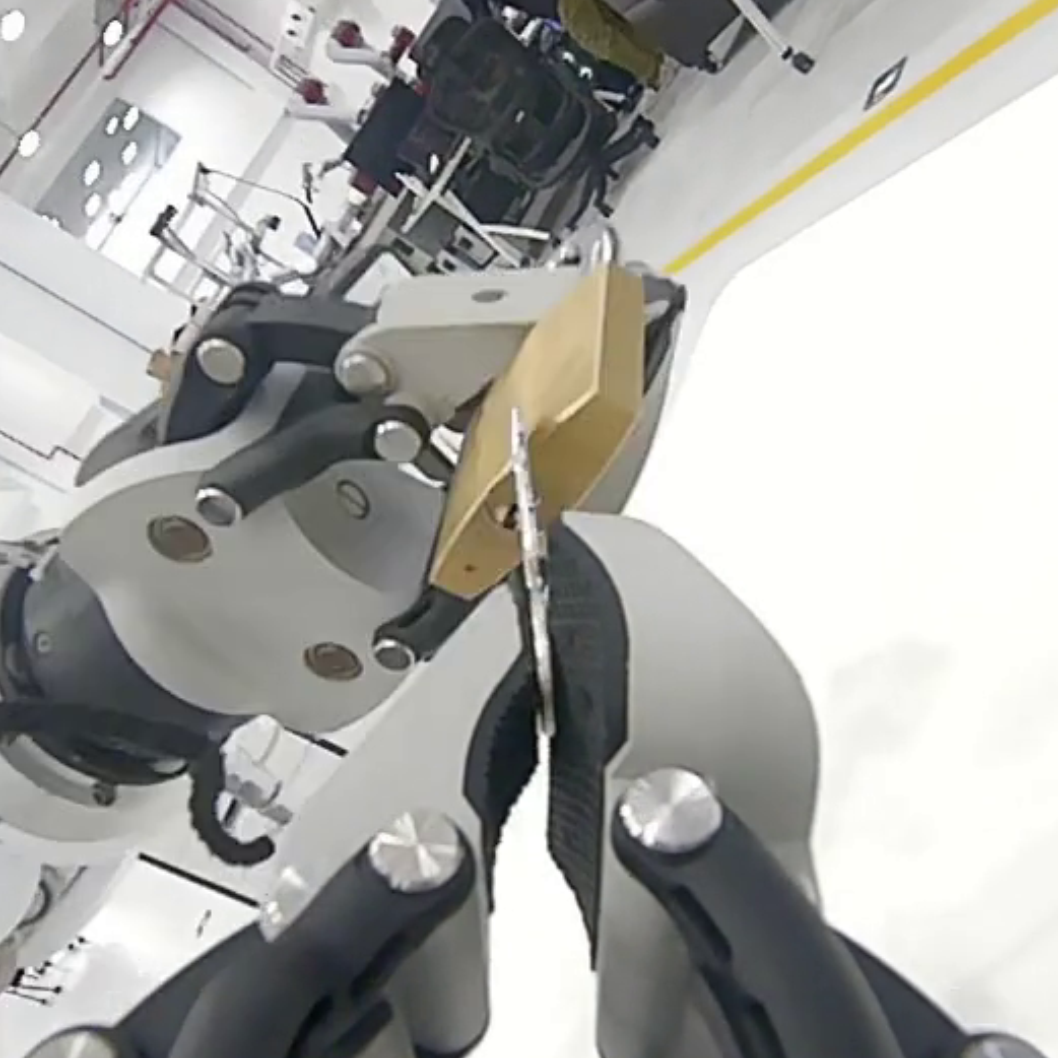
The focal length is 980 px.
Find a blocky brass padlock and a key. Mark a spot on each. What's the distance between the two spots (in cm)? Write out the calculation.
Blocky brass padlock: at (563, 405), depth ≈ 12.9 cm
Key: at (529, 535), depth ≈ 11.7 cm
Offset in the image plane ≈ 1.8 cm
Depth offset = 12.9 - 11.7 = 1.2 cm
Distance = √(offset in the image plane² + depth offset²) = √(1.8² + 1.2²) = 2.2 cm
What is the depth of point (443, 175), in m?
4.52
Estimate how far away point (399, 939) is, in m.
0.08
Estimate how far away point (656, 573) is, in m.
0.11
